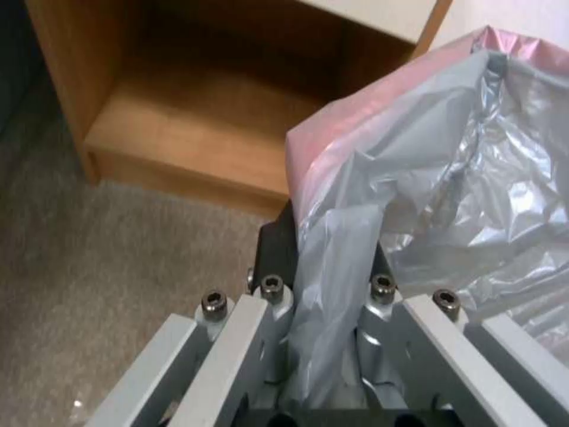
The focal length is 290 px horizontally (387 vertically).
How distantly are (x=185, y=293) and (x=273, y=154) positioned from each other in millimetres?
204

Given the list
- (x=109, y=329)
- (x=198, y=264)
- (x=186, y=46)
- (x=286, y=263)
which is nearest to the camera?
(x=286, y=263)

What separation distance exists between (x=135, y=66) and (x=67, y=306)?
293 millimetres

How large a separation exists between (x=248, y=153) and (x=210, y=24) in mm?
251

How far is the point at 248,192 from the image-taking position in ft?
1.47

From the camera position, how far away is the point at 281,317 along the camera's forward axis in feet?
0.30

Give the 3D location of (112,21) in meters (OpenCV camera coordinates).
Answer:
(-0.249, -0.207, 0.415)

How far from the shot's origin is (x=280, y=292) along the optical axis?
0.09m

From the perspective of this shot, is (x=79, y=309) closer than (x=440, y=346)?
No

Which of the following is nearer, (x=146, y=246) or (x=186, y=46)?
(x=146, y=246)

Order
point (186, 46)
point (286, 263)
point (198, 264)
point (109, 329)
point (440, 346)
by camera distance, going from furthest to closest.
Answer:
point (186, 46), point (198, 264), point (109, 329), point (286, 263), point (440, 346)

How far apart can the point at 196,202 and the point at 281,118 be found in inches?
7.01

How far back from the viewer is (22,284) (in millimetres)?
368

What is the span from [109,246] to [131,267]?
41mm

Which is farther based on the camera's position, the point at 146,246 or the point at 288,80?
the point at 288,80

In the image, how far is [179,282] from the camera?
1.355 feet

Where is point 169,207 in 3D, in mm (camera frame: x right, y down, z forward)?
(-181, -7, 456)

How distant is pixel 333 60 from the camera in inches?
23.33

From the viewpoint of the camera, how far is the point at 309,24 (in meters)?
0.56

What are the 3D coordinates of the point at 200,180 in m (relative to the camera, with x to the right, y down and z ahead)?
(-0.128, -0.037, 0.439)

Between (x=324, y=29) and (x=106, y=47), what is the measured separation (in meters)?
0.38

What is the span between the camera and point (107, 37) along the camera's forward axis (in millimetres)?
409

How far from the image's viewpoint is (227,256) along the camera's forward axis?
446 mm
